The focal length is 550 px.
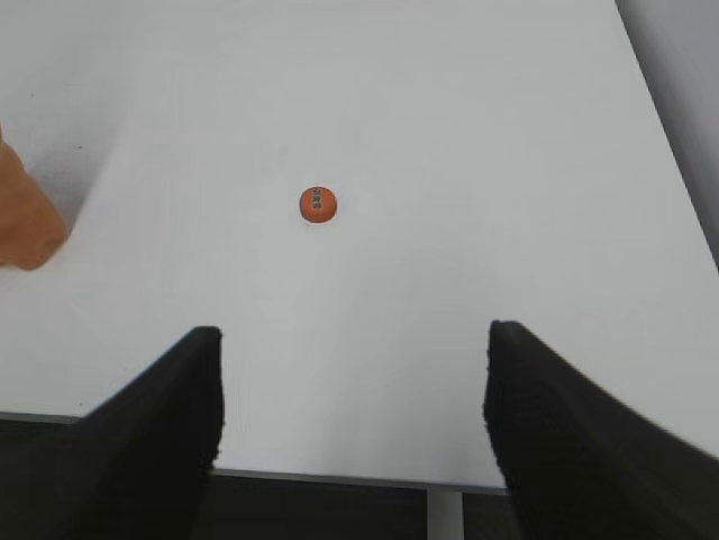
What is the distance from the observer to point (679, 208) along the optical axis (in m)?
0.44

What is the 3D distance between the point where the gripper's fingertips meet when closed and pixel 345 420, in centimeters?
23.3

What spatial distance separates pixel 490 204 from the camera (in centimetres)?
44.1

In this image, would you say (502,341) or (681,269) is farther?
(681,269)

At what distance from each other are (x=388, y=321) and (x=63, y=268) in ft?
0.77

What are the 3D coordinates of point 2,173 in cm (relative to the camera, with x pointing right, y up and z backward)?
(-22.3, 4.7, -34.4)

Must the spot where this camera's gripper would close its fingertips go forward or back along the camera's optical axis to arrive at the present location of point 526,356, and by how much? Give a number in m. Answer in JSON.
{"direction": "back", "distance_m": 0.021}

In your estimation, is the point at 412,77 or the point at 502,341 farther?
the point at 412,77

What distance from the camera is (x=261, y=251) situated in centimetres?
41.1

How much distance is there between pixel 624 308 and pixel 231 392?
272 mm

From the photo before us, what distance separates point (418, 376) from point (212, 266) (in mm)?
168

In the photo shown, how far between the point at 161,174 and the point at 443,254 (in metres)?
0.24

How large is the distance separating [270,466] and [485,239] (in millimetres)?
223

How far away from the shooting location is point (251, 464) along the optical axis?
0.32 m

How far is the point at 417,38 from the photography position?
1.862 feet

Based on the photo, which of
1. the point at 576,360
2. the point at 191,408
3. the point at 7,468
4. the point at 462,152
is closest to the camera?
the point at 7,468

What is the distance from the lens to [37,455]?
0.07 m

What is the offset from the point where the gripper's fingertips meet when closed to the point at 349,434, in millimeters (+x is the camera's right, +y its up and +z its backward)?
(-6, -87, -214)

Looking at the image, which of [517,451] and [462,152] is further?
[462,152]

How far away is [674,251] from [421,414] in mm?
232

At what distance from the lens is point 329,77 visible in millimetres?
530

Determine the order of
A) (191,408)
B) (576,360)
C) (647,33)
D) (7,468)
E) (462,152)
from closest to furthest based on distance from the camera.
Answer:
(7,468) → (191,408) → (576,360) → (462,152) → (647,33)

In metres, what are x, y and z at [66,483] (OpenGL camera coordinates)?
(-0.035, -0.028, -0.067)

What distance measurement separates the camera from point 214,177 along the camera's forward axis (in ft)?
1.48

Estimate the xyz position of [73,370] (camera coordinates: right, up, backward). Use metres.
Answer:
(-0.184, -0.077, -0.354)

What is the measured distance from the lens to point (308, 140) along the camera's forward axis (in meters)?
0.48

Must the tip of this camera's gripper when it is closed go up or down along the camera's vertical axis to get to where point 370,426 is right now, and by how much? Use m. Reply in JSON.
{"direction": "down", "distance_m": 0.083}
